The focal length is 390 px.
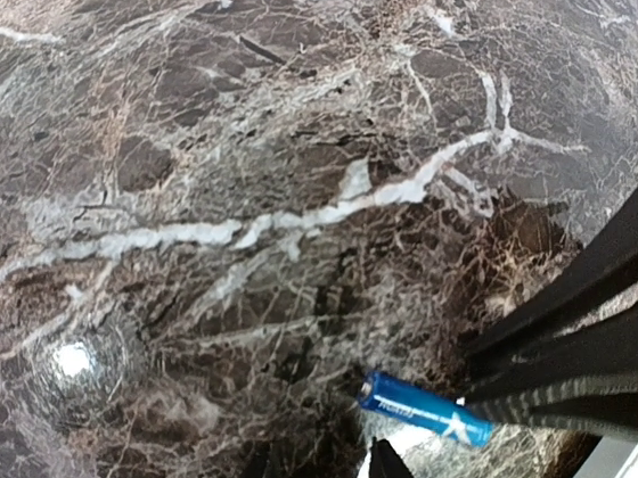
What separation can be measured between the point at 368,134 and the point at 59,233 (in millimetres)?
92

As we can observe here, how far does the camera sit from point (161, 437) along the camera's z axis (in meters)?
0.09

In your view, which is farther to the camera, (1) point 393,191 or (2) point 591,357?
(1) point 393,191

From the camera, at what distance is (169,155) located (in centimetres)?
10.0

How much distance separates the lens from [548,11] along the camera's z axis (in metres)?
0.14

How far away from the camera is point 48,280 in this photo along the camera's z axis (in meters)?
0.09

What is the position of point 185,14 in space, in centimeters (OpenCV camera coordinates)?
(-4.2, -7.2, 10.6)

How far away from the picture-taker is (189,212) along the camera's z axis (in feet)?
0.32

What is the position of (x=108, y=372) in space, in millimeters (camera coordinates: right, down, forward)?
(-56, 35, 89)

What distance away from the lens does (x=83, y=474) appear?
83mm

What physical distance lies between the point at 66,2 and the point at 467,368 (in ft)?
0.59

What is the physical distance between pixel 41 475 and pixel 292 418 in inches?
3.10

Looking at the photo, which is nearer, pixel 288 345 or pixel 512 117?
pixel 288 345

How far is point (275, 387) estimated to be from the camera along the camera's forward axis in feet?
0.32

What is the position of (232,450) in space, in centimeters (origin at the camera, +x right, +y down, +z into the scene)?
(-2.3, 5.6, 9.2)

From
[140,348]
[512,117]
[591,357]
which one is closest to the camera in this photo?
[591,357]

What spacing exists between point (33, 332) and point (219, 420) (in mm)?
57

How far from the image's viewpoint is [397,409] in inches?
3.70

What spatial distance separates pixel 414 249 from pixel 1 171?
125 mm

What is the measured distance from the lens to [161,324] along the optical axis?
0.09 metres

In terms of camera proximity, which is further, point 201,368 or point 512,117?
point 512,117

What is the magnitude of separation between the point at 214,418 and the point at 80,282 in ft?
0.17

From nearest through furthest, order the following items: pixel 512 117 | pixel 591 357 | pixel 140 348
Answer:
pixel 591 357 < pixel 140 348 < pixel 512 117
